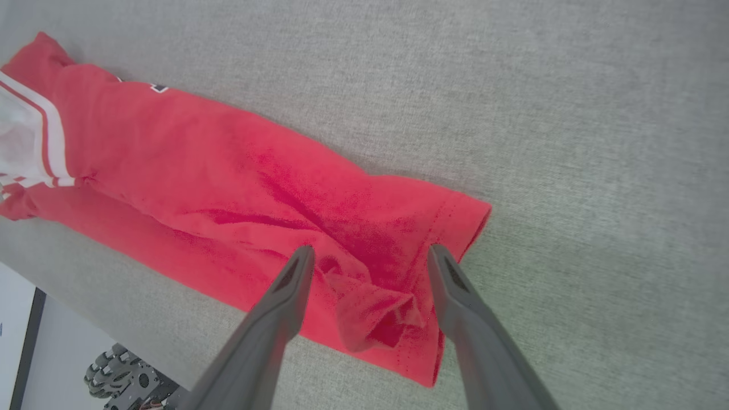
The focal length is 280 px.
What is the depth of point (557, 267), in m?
0.129
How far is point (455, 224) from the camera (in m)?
0.121
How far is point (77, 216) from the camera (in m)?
0.212
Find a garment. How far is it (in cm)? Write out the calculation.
Pixel: (160, 169)
Opposite edges: (194, 288), (259, 117)
Size in pixels = sqrt((259 - 194)**2 + (288 - 117)**2) = 183 px
Real size ~ 11.6 cm
Depth = focal length * real size / size in pixels = 280 * 11.6 / 183 = 17.7 cm
